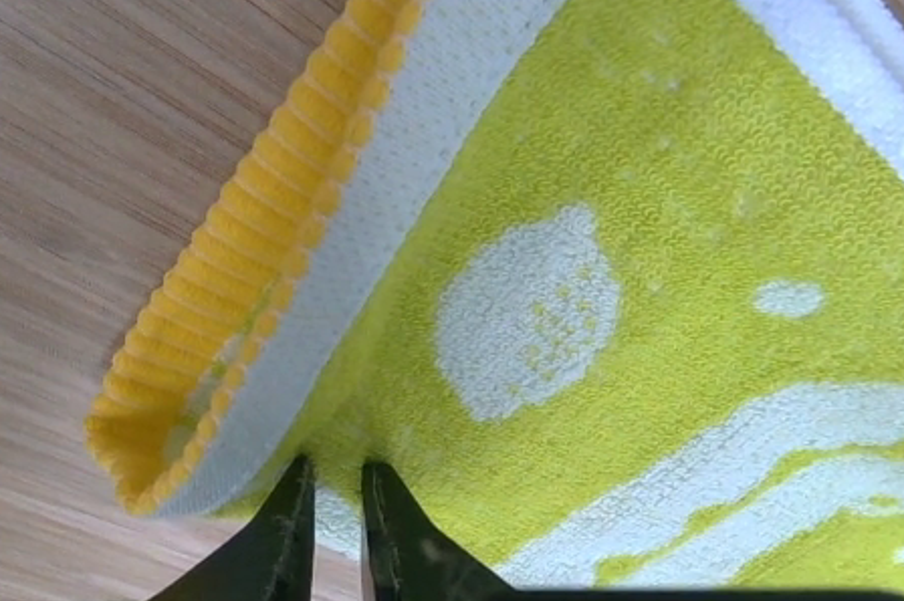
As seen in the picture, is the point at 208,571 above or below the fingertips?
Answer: below
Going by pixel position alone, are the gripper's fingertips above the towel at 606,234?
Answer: no
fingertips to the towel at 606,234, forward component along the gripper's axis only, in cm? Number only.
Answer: 0.9
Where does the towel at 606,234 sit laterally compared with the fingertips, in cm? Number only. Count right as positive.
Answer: 4.0
